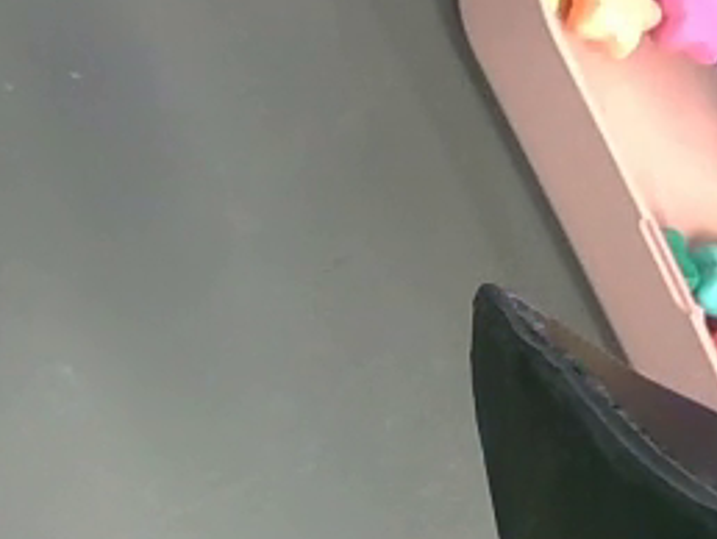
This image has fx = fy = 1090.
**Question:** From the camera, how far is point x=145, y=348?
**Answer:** 249 mm

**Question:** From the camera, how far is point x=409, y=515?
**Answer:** 282 mm

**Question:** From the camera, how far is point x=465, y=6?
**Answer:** 261 mm

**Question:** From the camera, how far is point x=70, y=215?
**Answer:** 239 mm

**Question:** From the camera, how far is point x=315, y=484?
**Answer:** 271 mm

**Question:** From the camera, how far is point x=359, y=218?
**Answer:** 267 mm

